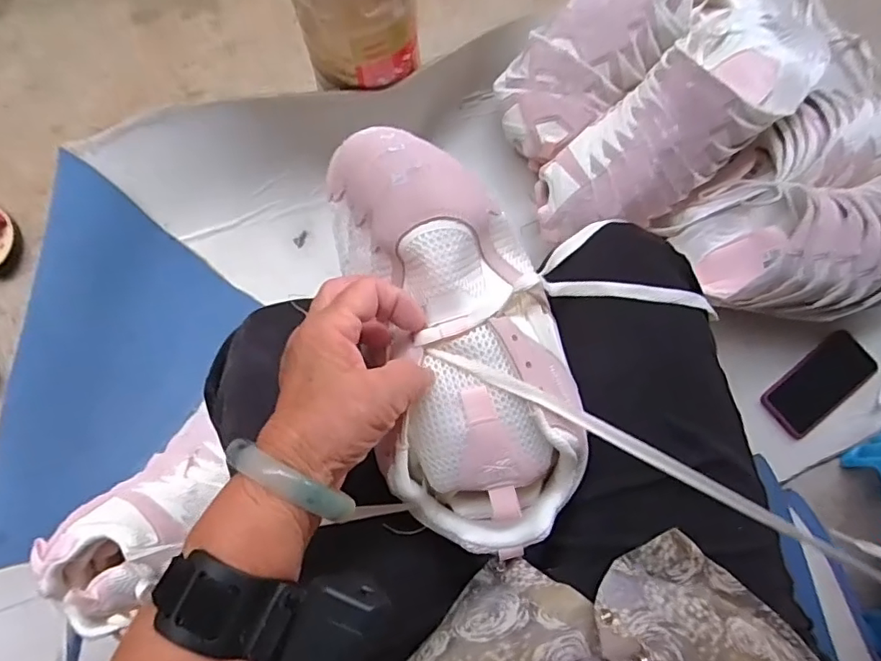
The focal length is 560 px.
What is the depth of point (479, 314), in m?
0.301
